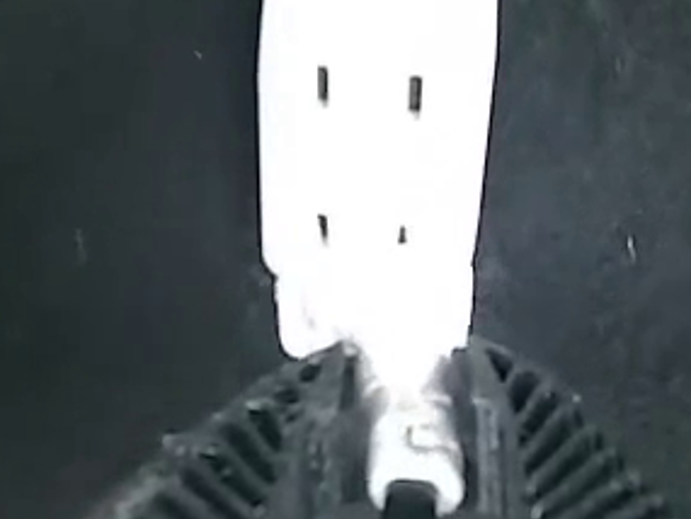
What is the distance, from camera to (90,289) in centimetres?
17.8

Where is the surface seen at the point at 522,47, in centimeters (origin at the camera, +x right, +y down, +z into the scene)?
(2.4, -2.9, 14.8)

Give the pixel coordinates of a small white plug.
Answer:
[408, 447]

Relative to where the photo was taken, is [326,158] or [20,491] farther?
[20,491]

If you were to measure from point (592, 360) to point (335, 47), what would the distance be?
69 mm

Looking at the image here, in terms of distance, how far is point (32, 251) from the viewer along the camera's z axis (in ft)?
0.578

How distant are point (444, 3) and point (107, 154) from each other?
2.32 inches

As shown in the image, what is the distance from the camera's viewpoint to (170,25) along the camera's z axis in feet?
0.504

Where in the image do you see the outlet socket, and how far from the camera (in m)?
(379, 127), 0.137 m

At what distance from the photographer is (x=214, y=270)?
0.173 meters

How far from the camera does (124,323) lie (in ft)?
0.593

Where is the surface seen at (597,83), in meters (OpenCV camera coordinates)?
(0.035, -0.024, 0.149)

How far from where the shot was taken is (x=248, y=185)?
0.165 meters

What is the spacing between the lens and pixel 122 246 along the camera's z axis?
0.569ft

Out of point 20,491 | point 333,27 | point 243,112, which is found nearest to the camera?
point 333,27

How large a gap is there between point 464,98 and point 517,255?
3.6 cm

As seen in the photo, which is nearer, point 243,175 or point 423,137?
point 423,137

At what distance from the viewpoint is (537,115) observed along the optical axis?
0.152 metres
